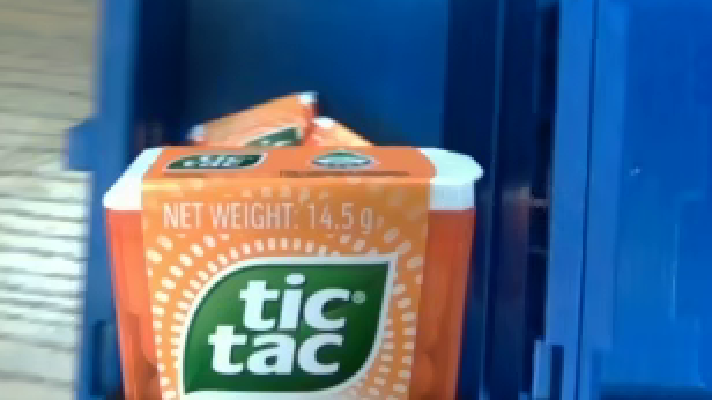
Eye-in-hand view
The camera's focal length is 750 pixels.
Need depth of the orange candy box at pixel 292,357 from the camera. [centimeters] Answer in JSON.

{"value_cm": 8}

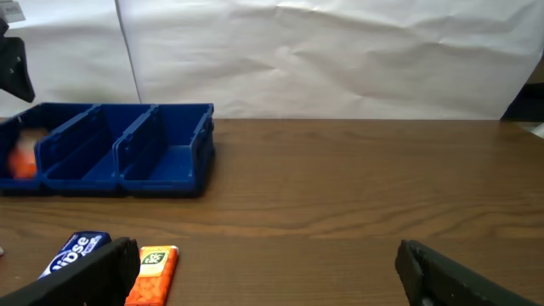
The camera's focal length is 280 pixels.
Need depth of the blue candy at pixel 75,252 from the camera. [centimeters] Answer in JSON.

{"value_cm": 26}

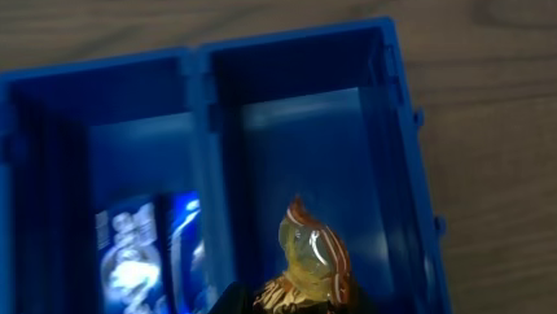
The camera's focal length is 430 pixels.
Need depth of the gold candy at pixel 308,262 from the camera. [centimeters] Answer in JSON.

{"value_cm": 8}

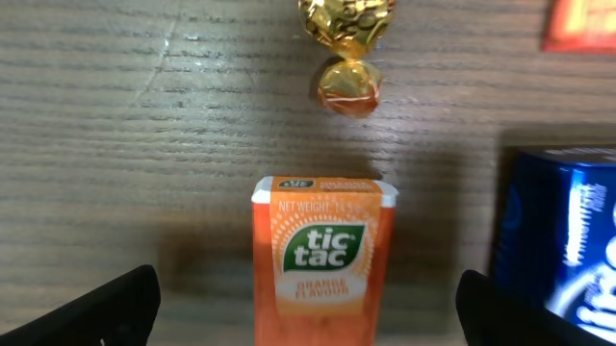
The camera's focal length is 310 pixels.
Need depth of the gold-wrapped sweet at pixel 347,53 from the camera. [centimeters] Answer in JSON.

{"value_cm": 8}

